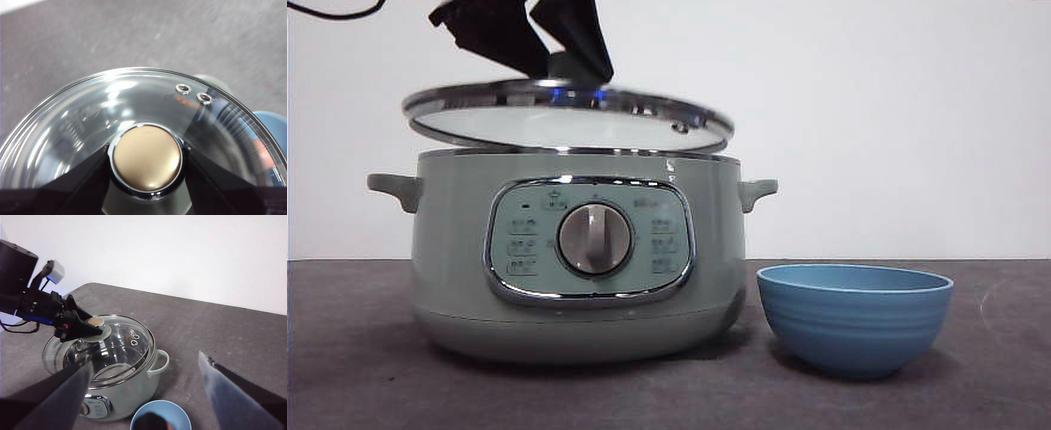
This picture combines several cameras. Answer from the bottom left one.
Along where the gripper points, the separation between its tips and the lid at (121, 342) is 379 mm.
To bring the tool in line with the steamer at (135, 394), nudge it left.
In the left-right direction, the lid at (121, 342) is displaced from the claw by 70 mm to the left.
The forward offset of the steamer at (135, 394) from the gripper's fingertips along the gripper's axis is 225 mm.
